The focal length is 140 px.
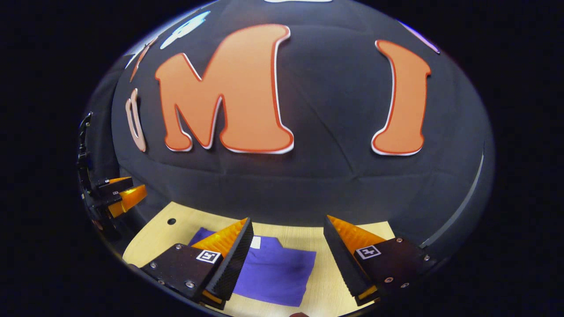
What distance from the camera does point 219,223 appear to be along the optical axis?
0.509 m

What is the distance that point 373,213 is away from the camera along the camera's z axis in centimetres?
39.3

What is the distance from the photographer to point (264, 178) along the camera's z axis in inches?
12.95

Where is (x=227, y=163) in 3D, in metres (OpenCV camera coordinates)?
(-0.129, 0.002, 0.311)

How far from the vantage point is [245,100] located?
21.4 cm

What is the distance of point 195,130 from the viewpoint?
0.847ft

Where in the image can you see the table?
(334,282)

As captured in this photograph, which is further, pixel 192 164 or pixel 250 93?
pixel 192 164

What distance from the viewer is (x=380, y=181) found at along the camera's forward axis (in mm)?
297

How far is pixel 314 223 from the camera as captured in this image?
18.54 inches

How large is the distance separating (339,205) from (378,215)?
0.672 ft

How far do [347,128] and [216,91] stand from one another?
0.249 meters

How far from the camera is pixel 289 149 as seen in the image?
265 mm

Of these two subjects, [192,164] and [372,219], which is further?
[372,219]

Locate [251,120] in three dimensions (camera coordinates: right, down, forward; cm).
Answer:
(-5.6, -8.4, 23.7)

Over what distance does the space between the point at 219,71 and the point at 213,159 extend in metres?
0.222

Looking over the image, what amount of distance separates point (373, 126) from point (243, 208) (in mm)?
455

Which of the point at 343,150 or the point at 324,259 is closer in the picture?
the point at 343,150
